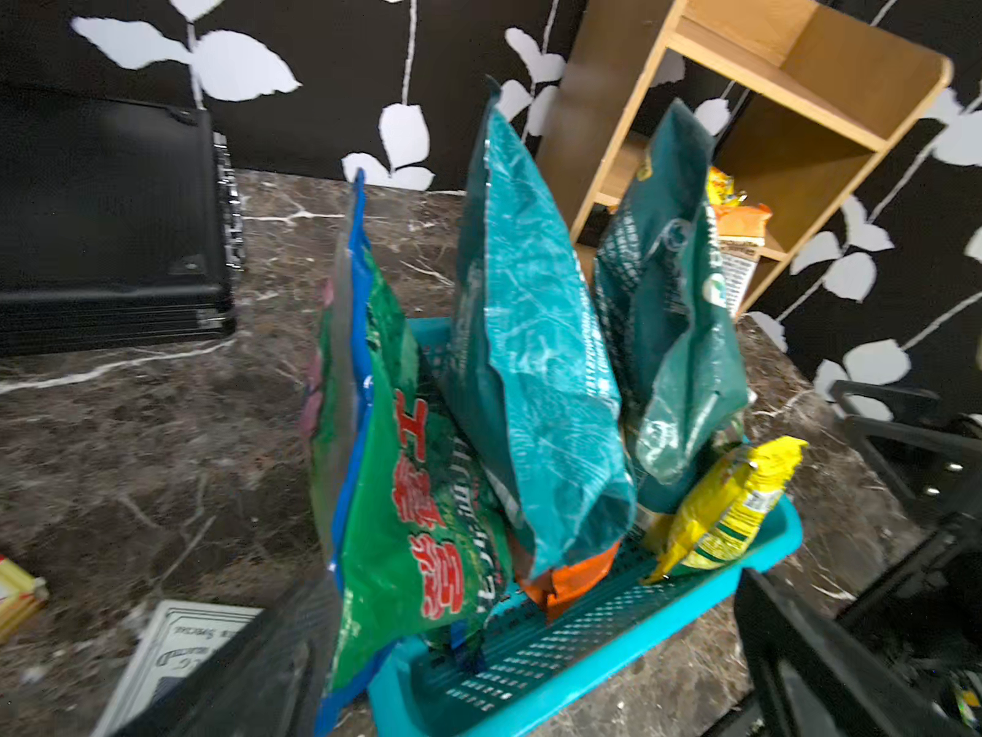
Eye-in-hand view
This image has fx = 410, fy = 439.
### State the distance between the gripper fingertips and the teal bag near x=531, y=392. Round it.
About 0.06 metres straight-line.

